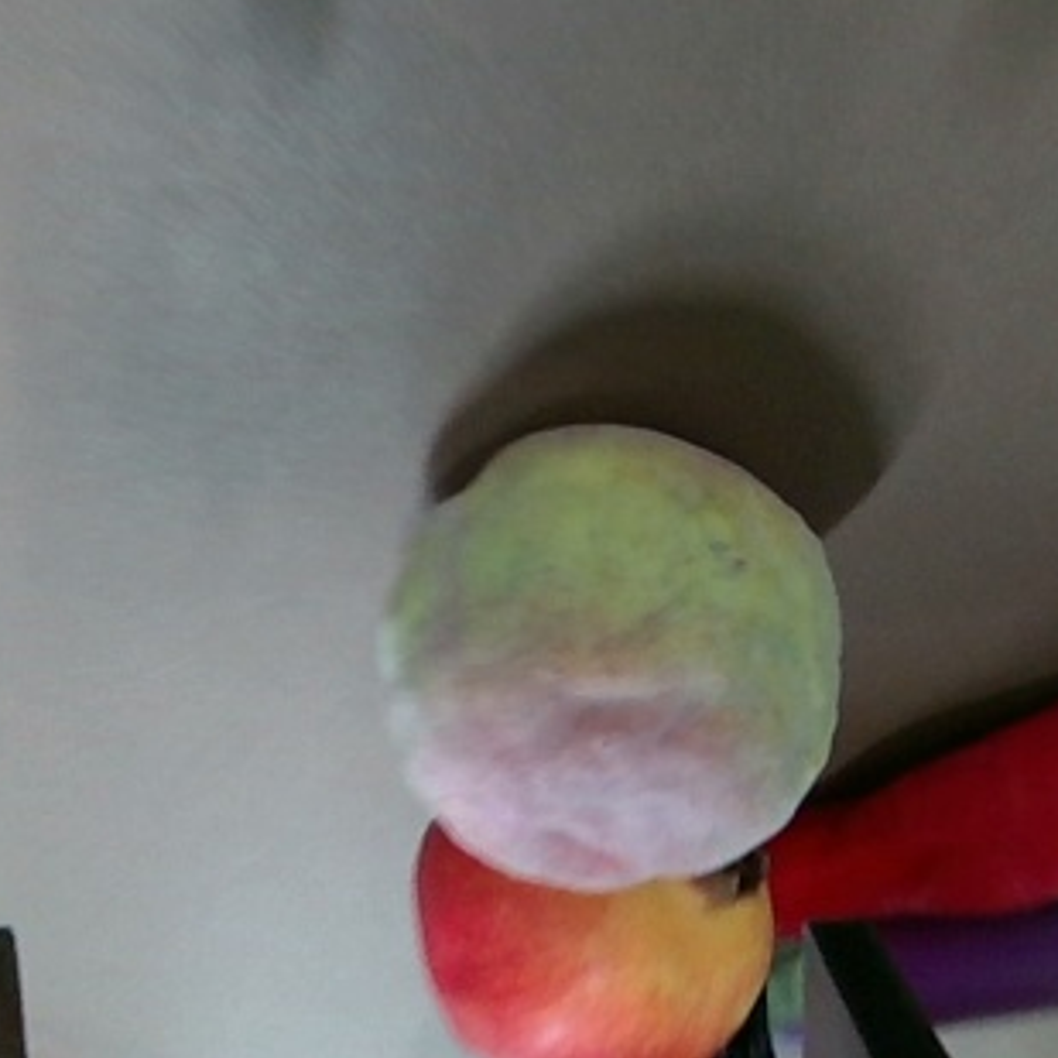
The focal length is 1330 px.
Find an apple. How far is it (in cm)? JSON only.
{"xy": [624, 987], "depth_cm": 26.7}
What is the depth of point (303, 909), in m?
0.381
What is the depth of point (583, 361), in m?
0.221
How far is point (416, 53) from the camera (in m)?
0.180
